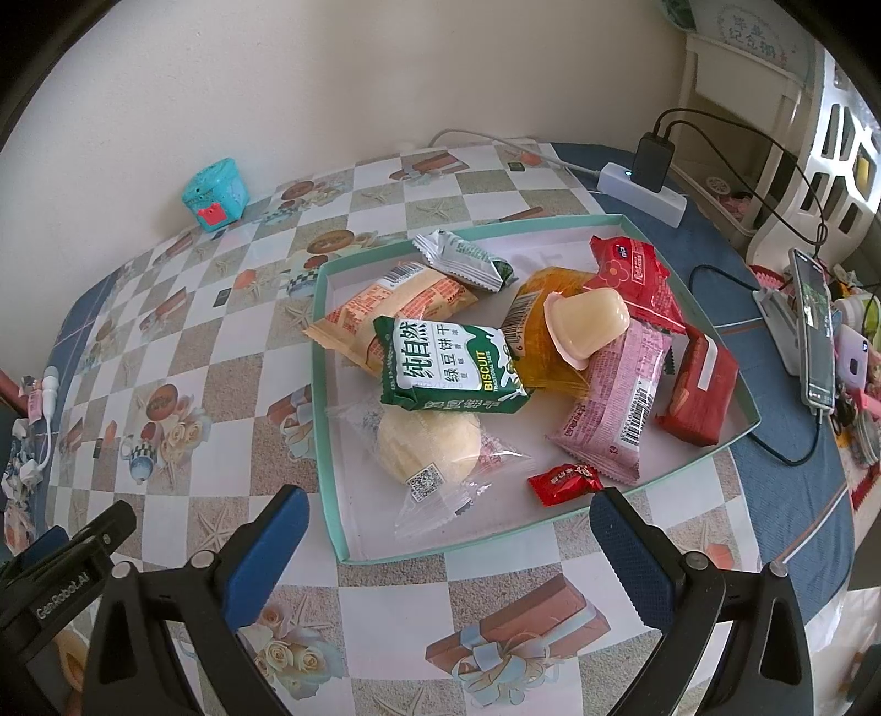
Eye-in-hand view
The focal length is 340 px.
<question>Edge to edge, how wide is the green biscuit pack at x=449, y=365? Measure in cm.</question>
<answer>4 cm</answer>
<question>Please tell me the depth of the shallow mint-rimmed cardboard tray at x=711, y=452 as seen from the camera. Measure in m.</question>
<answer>0.16 m</answer>
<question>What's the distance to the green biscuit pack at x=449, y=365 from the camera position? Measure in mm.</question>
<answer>158 mm</answer>
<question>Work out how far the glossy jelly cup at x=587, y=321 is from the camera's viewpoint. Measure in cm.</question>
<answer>17 cm</answer>
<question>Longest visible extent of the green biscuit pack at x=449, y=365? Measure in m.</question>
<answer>0.06 m</answer>
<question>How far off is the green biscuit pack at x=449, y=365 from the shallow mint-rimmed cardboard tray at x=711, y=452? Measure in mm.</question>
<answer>169 mm</answer>
